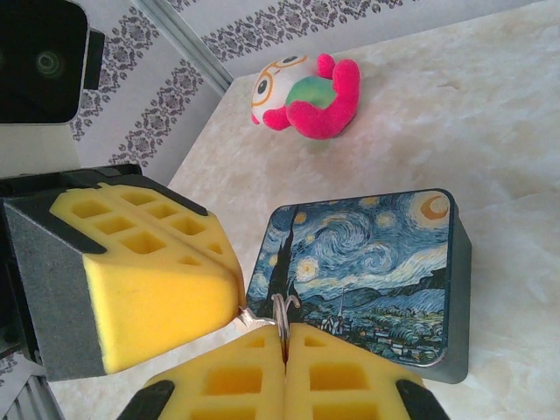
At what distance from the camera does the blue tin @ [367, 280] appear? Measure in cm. Approximately 25.4 cm
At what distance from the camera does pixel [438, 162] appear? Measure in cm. Approximately 35.9 cm
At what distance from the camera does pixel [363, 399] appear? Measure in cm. Approximately 5.9 cm
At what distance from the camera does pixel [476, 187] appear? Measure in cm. Approximately 32.0 cm
